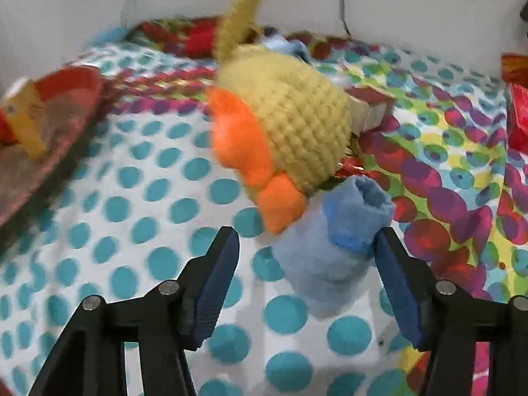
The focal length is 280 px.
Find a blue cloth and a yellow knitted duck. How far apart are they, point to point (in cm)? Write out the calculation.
Blue cloth: pixel (323, 253), depth ≈ 12.2 cm
Yellow knitted duck: pixel (280, 117), depth ≈ 13.4 cm
Offset across the image ≈ 6.6 cm
Depth offset = 13.4 - 12.2 = 1.2 cm
Straight-line distance = sqrt(offset across the image^2 + depth offset^2) = sqrt(6.6^2 + 1.2^2) = 6.7 cm
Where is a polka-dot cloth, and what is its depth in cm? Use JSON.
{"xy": [146, 204], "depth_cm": 18.8}
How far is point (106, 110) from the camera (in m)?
0.268
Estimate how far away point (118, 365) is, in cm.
4.7
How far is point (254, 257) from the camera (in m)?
0.165
